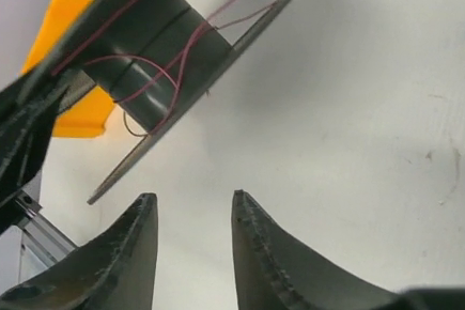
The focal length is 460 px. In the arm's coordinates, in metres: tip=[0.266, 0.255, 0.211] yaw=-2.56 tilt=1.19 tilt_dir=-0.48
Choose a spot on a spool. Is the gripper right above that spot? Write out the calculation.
Spool: at (155, 45)
Going straight down, the gripper lands at: (451, 188)
Error right in the image ≈ -0.097 m
Error up in the image ≈ 0.082 m
Image right, in the arm's axes = (cos(yaw), sin(yaw)) = (cos(-2.56), sin(-2.56)) = (-0.836, -0.549)
Image up, in the arm's axes = (-sin(yaw), cos(yaw)) = (0.549, -0.836)
Move = error right * image right + error up * image up = -0.097 * (-0.836, -0.549) + 0.082 * (0.549, -0.836) = (0.126, -0.015) m
Target = tip + move = (0.266, 0.255) + (0.126, -0.015) = (0.392, 0.240) m
Distance to move = sqrt(0.126^2 + (-0.015)^2) = 0.127 m
Lined up (within 0.02 m)? 0.127 >= 0.02, so no
